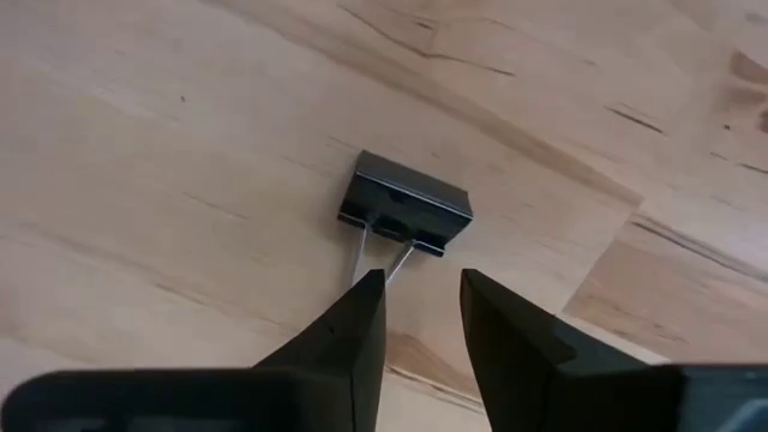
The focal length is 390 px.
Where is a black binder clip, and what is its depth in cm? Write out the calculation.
Pixel: (403, 205)
Edges: (339, 209), (444, 249)
Apparent size = √((444 - 339)² + (249 - 209)²) = 112 px
Physical size ≈ 3.2 cm
Distance from the camera = focal length × physical size / apparent size = 390 × 3.2 / 112 = 11.1 cm
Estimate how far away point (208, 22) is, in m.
0.09
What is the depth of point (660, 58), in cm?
9.7
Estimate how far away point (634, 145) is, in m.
0.10
